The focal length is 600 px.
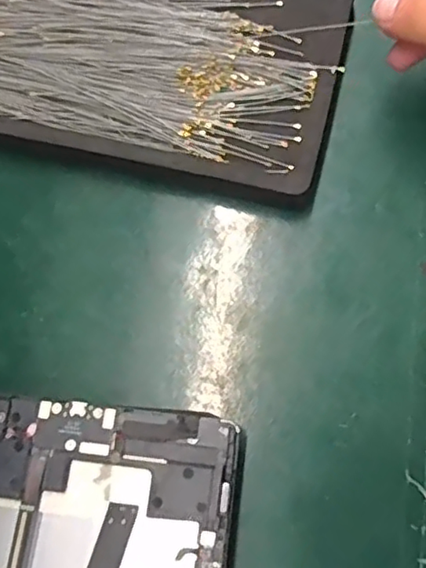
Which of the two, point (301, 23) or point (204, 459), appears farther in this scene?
point (301, 23)

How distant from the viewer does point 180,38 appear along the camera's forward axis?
345 millimetres

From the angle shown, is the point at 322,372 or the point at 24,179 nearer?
the point at 322,372

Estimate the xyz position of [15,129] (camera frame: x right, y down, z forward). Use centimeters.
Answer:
(-11.2, -8.8, 34.0)

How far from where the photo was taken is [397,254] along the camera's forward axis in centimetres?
32.4

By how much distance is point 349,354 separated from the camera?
0.314 meters

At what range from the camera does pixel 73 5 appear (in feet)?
1.163

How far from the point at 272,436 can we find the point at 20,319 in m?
0.148

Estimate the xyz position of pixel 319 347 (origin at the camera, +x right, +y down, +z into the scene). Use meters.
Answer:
(0.056, 0.033, 0.316)

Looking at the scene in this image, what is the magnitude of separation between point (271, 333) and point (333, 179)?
3.78 inches

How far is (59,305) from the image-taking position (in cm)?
33.2

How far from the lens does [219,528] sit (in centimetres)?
27.4

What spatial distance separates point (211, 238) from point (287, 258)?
4.4cm

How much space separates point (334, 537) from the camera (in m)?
0.295

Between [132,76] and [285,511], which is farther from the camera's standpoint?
[132,76]

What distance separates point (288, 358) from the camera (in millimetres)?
315

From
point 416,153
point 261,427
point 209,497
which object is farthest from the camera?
point 416,153

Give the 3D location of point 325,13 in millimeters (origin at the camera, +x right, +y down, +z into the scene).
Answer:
(69, -166, 353)

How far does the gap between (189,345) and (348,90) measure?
0.181 m

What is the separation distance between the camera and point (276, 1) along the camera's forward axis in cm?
35.6

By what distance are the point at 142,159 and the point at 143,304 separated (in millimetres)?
79

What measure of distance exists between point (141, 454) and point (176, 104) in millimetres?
188

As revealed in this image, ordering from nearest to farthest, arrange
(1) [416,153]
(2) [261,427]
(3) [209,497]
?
(3) [209,497] < (2) [261,427] < (1) [416,153]
